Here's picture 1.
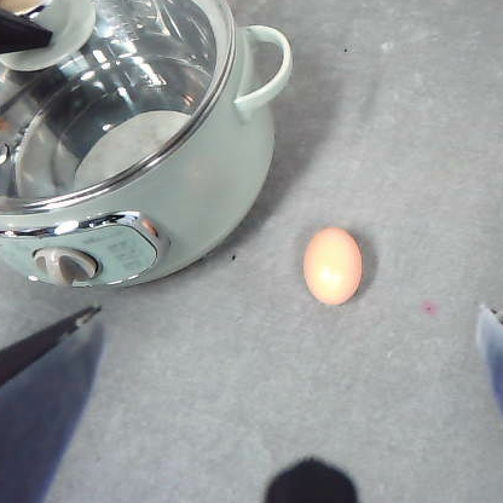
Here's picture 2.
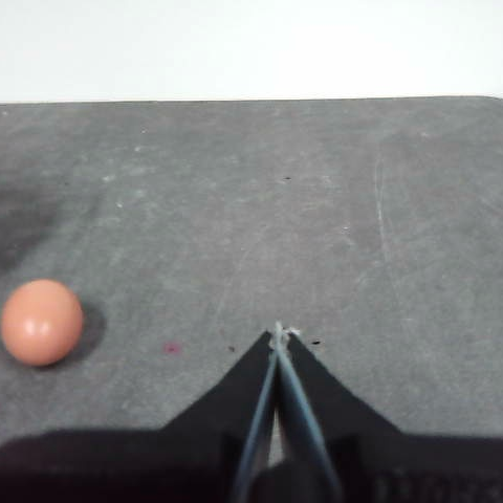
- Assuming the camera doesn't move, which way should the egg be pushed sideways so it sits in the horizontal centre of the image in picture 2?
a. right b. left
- a.
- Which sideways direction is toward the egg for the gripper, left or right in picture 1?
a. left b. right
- b.
